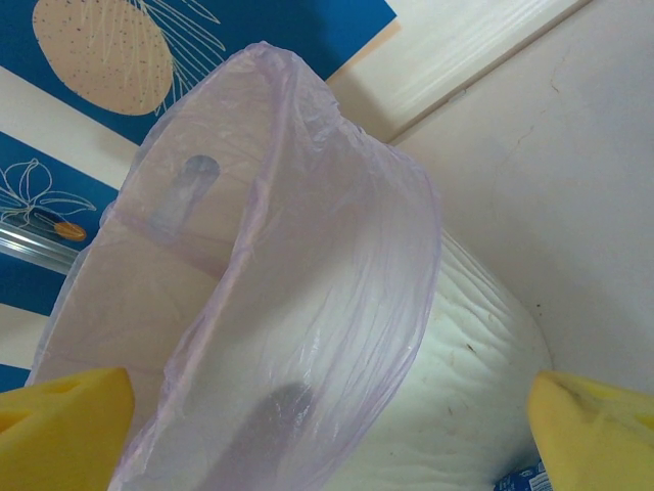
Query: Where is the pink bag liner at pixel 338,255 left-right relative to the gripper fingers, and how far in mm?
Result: 3 millimetres right
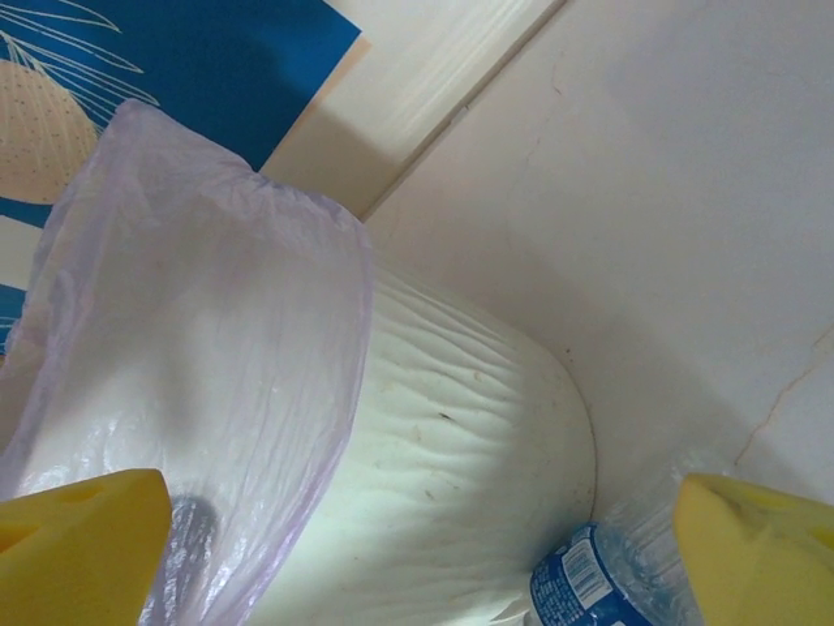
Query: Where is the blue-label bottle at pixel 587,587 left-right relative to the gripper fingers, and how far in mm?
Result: 82 millimetres right
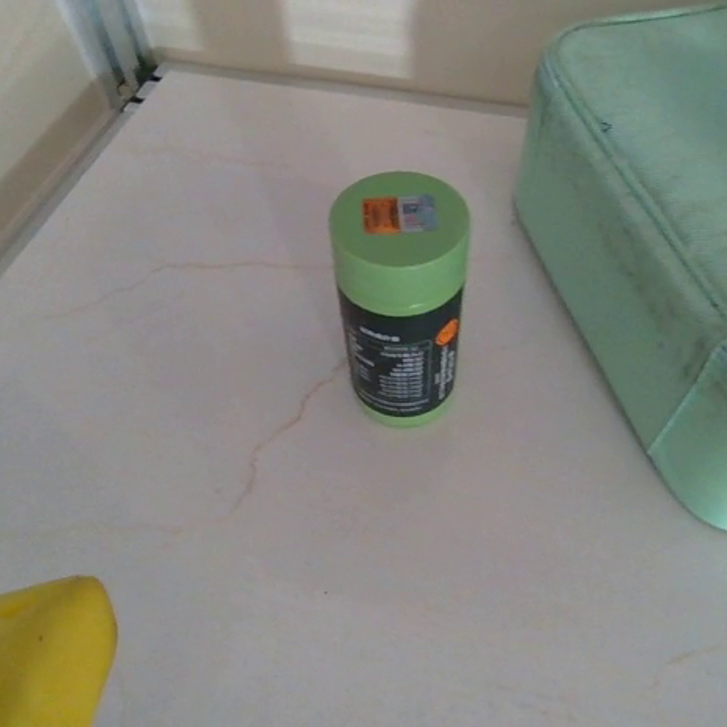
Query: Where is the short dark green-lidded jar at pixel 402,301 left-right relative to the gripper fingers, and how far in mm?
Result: 5 millimetres left
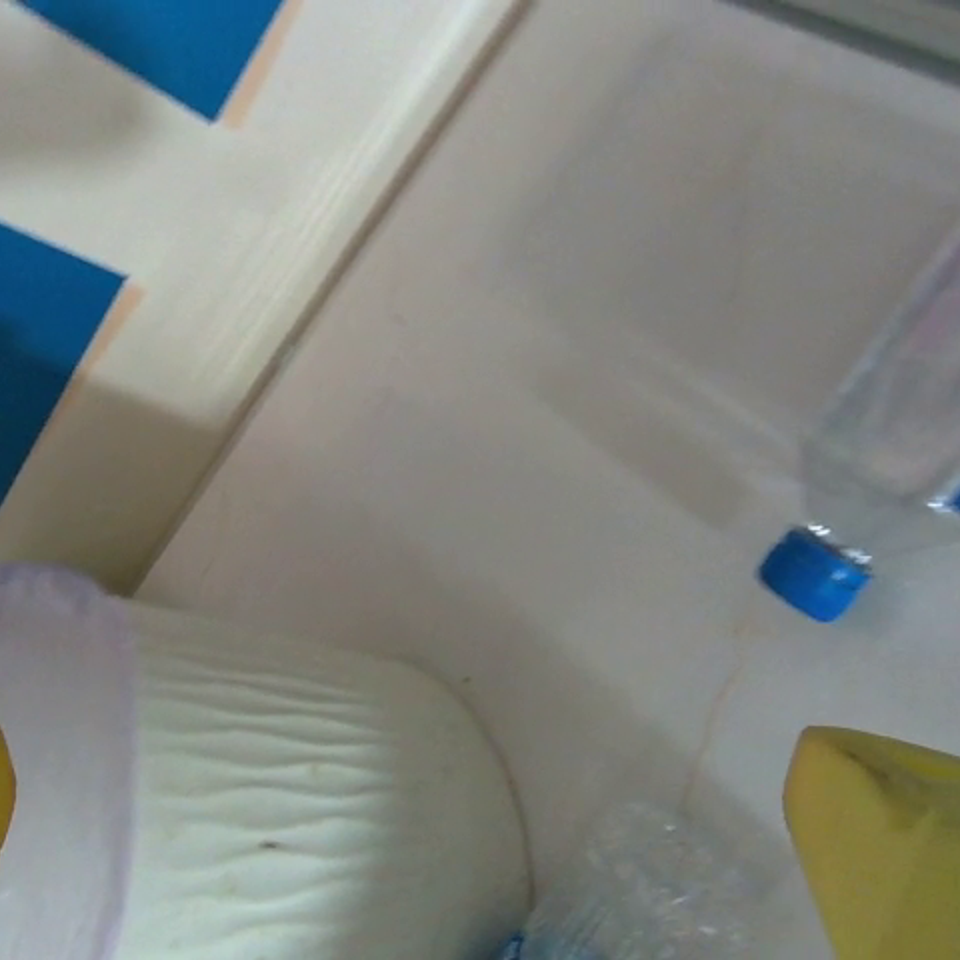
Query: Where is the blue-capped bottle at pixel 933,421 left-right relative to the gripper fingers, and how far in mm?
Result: 193 millimetres right
